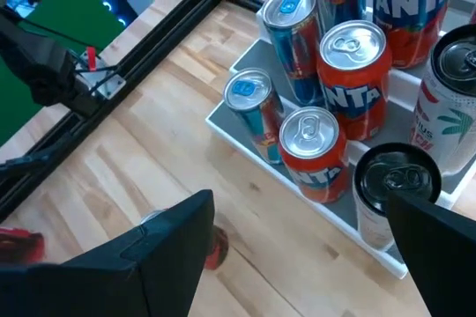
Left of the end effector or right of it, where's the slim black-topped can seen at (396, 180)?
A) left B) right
B) right
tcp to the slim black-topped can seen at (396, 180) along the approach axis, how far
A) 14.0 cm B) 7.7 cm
B) 7.7 cm
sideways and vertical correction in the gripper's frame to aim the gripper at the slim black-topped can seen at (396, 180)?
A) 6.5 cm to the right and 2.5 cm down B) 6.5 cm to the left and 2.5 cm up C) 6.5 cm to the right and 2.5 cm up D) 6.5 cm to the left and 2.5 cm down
A) 6.5 cm to the right and 2.5 cm down
